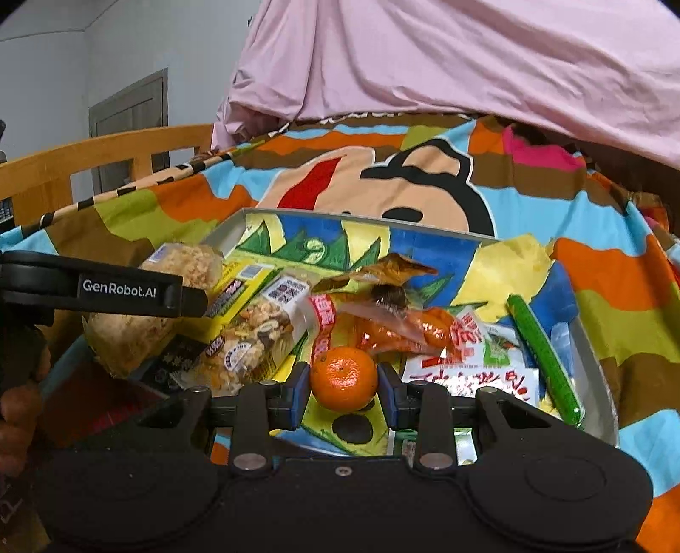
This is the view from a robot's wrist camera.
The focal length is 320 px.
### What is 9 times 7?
9 times 7 is 63.

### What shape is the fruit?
The fruit is round, like a slightly flattened ball.

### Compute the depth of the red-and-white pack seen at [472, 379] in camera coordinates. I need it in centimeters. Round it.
Approx. 18 centimeters.

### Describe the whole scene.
A tray full of packaged food sits on a brightly patterned blanket, with a black gripper holding an orange fruit in front of it. Another black device labeled GenRobot.AI reaches in from the left, with a hand partly visible. Behind are a wooden rail, pale walls, a gray door and a draped pink cloth.

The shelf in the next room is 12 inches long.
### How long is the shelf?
The shelf is 12 inches long.

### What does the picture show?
A black gripper holds a small orange citrus fruit in front of a tray of packaged snacks on a colorful blanket.

